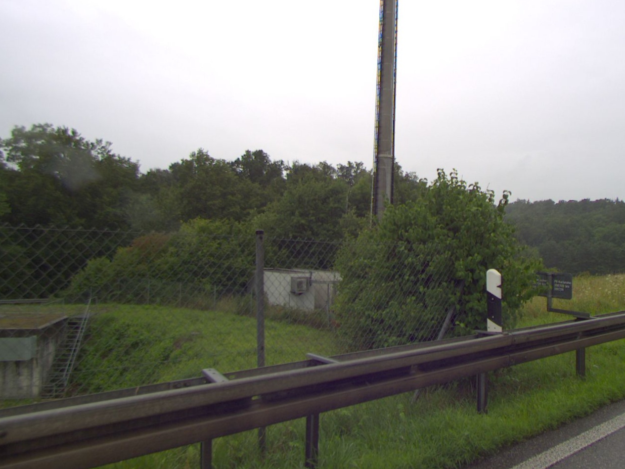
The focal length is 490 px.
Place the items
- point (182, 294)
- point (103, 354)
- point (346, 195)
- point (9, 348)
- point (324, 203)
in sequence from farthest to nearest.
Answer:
point (324, 203), point (346, 195), point (182, 294), point (103, 354), point (9, 348)

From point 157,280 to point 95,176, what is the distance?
117 ft

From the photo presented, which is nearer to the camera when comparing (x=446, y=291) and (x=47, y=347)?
(x=446, y=291)

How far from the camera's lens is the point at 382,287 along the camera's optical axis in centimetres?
701

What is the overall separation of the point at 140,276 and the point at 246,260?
7.30 m

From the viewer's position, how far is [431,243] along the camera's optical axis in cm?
553

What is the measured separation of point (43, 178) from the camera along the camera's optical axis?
204ft

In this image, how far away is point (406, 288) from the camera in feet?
20.7

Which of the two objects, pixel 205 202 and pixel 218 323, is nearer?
pixel 218 323

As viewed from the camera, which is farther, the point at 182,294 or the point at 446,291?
the point at 182,294

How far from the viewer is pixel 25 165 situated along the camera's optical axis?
6427 cm

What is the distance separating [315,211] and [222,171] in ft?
99.5

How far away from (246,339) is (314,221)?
2773cm

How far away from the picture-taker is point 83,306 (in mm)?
33126

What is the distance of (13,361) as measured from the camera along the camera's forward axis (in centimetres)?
2390

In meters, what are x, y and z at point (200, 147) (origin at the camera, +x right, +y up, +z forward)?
(-15.98, 11.96, 73.00)

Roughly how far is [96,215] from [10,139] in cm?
2798

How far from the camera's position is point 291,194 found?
44.7m

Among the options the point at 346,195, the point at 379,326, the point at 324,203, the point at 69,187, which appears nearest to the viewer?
the point at 379,326

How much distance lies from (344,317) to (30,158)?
209ft

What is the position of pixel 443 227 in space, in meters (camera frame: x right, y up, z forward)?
(1.50, 0.08, 5.50)

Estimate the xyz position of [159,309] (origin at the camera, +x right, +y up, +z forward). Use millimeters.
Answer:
(-9348, -4508, 31279)

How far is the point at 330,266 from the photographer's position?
10894 millimetres
